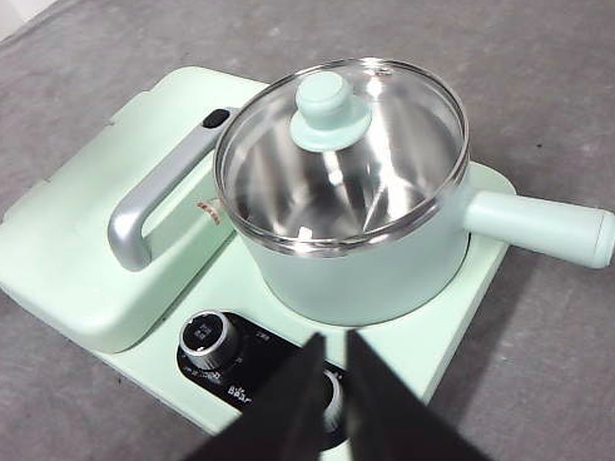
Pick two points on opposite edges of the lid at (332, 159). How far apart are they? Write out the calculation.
Physical span ≈ 15.0 cm
Edge pixels: (221, 194), (463, 118)
Apparent span = sqrt((463 - 221)^2 + (194 - 118)^2) = 254 px
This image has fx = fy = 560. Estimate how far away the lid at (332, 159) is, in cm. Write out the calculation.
Depth = focal length * physical span / apparent span = 560 * 15.0 / 254 = 33.1 cm
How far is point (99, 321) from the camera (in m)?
0.369
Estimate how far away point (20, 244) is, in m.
0.425
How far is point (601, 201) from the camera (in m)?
0.446
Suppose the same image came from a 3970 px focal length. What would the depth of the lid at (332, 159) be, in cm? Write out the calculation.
Depth = focal length * physical span / apparent span = 3970 * 15.0 / 254 = 234.4 cm
